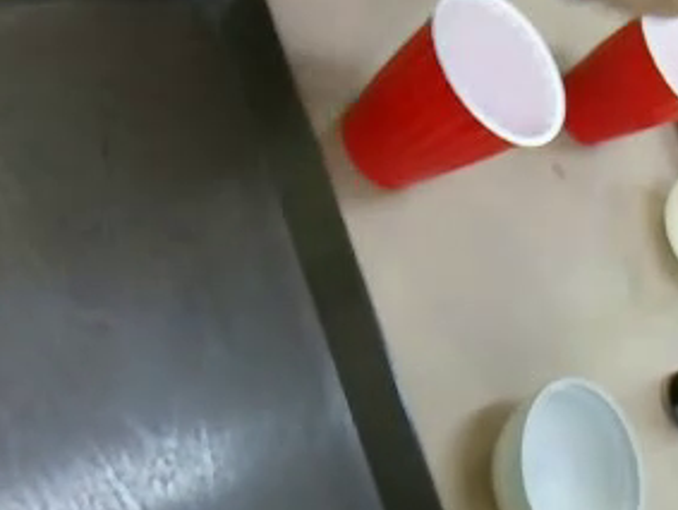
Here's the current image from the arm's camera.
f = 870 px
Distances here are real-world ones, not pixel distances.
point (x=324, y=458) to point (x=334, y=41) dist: 0.27m.
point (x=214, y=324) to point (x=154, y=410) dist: 0.06m.
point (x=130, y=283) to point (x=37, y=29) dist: 0.14m.
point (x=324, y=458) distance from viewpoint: 0.44m.
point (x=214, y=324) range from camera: 0.43m.
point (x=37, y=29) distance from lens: 0.41m.
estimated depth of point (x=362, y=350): 0.46m.
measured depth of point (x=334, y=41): 0.56m.
